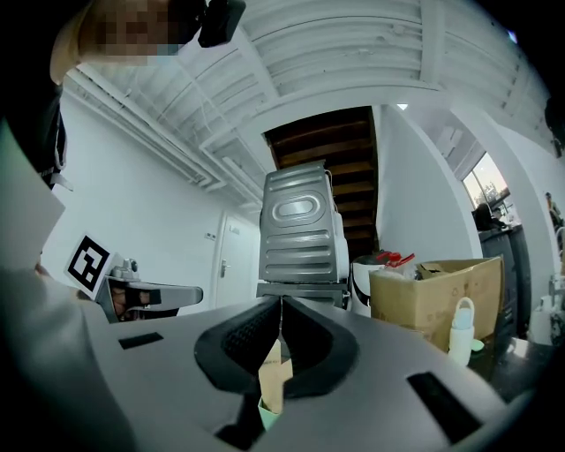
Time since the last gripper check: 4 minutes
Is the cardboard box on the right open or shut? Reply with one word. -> Open
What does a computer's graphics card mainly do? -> It renders images for display.
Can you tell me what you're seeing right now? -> I see a white-walled room with a high beamed ceiling, a tall grey ribbed metal object in the middle, a cardboard box and a white bottle on the right, and dark gripper fingers in front of me.
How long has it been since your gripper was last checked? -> 4 minutes
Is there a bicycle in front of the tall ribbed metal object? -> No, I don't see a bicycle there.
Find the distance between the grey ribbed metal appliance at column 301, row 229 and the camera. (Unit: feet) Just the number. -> 2.6
